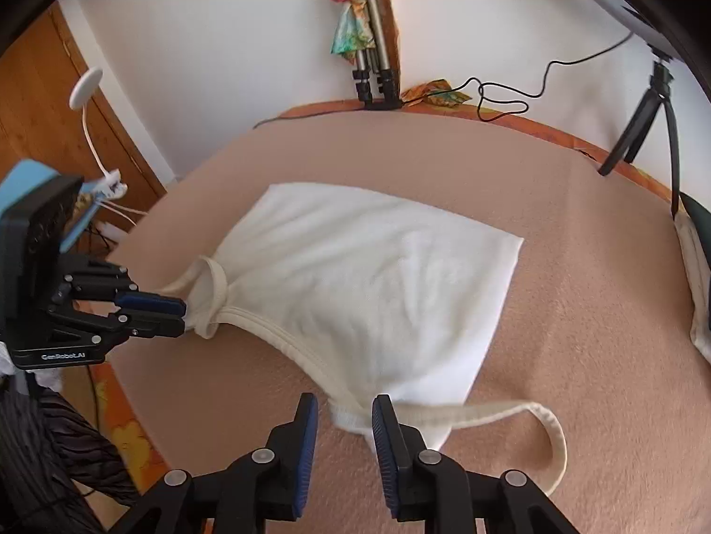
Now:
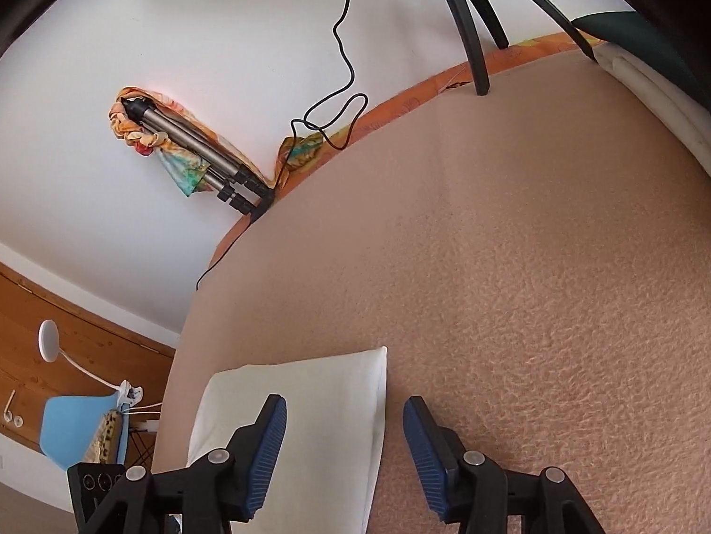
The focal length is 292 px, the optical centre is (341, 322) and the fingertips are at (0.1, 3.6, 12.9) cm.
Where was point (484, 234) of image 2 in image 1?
[581, 234]
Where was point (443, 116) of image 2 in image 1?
[574, 164]
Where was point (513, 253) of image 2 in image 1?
[593, 251]
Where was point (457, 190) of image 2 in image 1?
[573, 205]
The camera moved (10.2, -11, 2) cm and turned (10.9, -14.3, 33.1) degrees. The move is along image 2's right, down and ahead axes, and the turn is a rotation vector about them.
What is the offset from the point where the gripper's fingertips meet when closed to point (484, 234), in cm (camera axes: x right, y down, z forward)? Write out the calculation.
Match in image 1: (581, 234)
Lens distortion: too large to triangulate
Depth ≈ 12.4 cm
Right of the camera ≈ 6.9 cm
Down from the camera ≈ -4.2 cm
Offset = (right, down, depth) − fingertips = (6.9, -4.2, 12.4) − (0.1, 3.6, 12.9) = (6.8, -7.8, -0.5) cm
Would closing now pinch that exact spot? no
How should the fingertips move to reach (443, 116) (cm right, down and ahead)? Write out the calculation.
Match in image 1: (574, 164)
Lens distortion: too large to triangulate
Depth ≈ 18.6 cm
Right of the camera ≈ 8.5 cm
Down from the camera ≈ -17.0 cm
Offset = (right, down, depth) − fingertips = (8.5, -17.0, 18.6) − (0.1, 3.6, 12.9) = (8.4, -20.6, 5.7) cm
Would closing now pinch that exact spot? no
